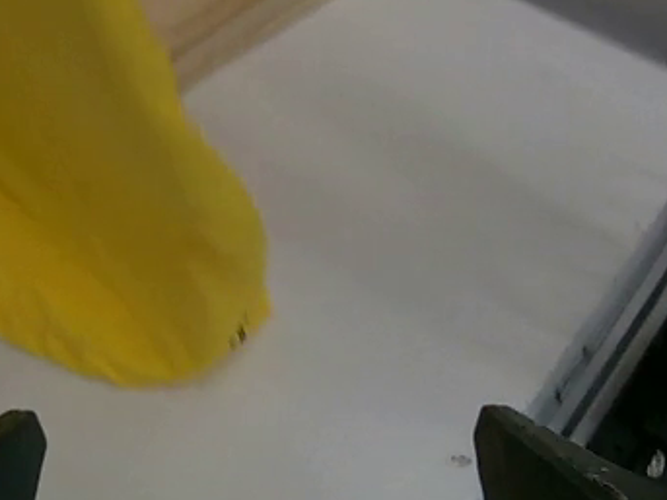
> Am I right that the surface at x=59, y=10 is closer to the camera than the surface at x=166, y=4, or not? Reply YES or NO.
YES
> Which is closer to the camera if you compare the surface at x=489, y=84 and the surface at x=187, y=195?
the surface at x=187, y=195
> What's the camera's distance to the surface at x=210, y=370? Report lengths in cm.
about 48.7 cm
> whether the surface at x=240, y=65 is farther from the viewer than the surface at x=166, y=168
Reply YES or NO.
YES
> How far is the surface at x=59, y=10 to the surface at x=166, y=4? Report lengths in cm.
about 32.0 cm
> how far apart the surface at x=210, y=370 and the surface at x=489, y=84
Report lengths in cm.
about 33.1 cm
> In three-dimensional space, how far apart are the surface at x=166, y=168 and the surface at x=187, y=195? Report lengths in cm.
about 1.8 cm
